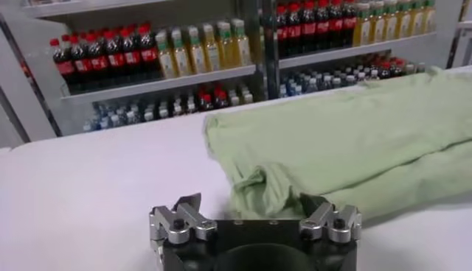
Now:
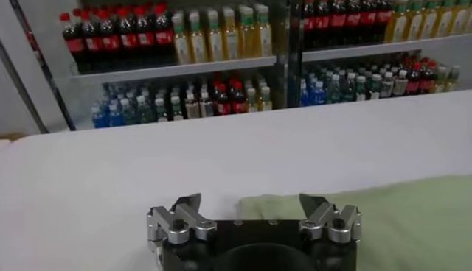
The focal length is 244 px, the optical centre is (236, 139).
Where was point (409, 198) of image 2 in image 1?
[350, 157]
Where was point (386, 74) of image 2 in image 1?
[359, 74]
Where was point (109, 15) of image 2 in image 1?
[96, 38]
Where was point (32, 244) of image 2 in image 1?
[40, 219]
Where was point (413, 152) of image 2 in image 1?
[359, 126]
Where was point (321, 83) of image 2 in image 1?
[299, 87]
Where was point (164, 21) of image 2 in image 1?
[148, 40]
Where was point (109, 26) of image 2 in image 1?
[97, 48]
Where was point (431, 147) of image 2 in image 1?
[375, 121]
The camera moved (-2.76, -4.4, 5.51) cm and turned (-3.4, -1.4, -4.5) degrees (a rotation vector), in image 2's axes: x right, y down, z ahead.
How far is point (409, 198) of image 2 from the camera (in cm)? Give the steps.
In image 1: (350, 157)
Lens distortion: small
Without the rotation = (350, 157) rotated by (3.4, 1.4, 4.5) degrees = (356, 152)
Parallax in x = 356 - 409 = -53 px
Pixels from centre = 356 - 236 = 120 px
Depth = (focal length * move right - pixels from centre * move ahead) / parallax = (244 * (-2.76) - 120 * 5.51) / (-53) = (-673.44 - 661.2) / (-53) = -1334.64 / (-53) = 25.2 cm
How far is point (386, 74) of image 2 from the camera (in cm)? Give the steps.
In image 1: (359, 74)
Lens distortion: small
Without the rotation = (359, 74) rotated by (3.4, 1.4, 4.5) degrees = (374, 68)
Parallax in x = 374 - 386 = -12 px
Pixels from centre = 374 - 236 = 138 px
Depth = (focal length * move right - pixels from centre * move ahead) / parallax = (244 * (-2.76) - 138 * 5.51) / (-12) = (-673.44 - 760.38) / (-12) = -1433.82 / (-12) = 119.5 cm
